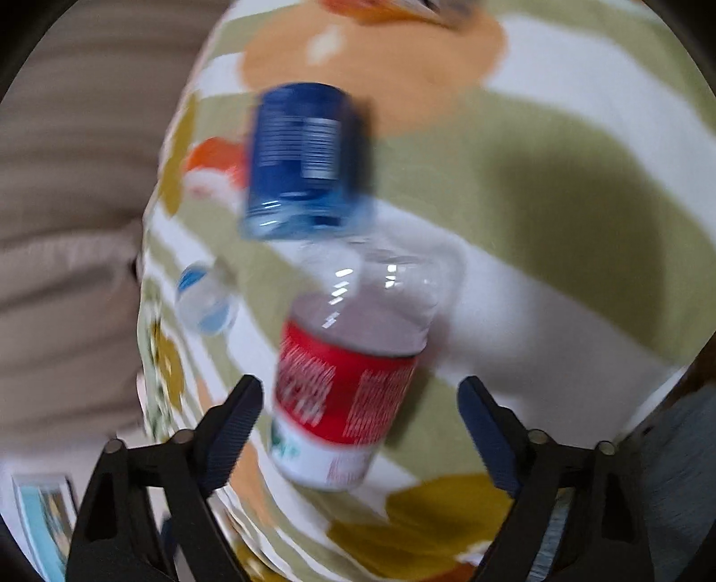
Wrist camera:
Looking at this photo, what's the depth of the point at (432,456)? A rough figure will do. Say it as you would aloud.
Fourteen centimetres
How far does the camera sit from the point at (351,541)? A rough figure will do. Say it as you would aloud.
Nineteen centimetres
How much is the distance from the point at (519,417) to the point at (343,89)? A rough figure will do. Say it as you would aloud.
Twenty centimetres
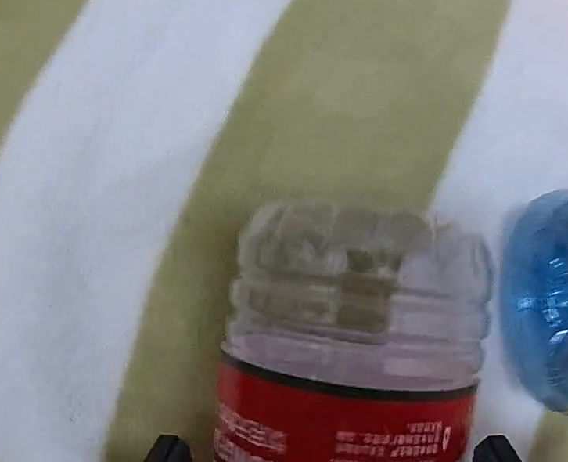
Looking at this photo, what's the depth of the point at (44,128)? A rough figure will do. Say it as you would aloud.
Fifteen centimetres
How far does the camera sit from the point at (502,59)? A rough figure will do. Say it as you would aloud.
Sixteen centimetres
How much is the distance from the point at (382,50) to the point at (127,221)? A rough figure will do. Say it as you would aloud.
Ten centimetres
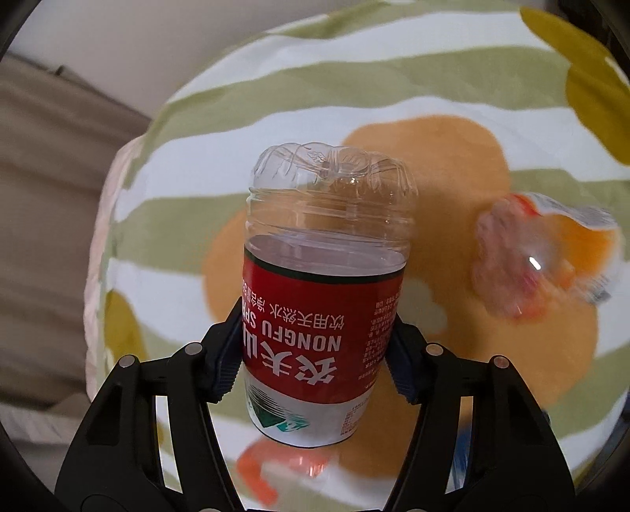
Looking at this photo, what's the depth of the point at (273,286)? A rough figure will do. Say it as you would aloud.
Seven centimetres
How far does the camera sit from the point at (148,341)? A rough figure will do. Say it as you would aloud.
Twenty centimetres
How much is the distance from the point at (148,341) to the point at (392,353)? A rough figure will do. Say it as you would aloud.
Twenty-four centimetres
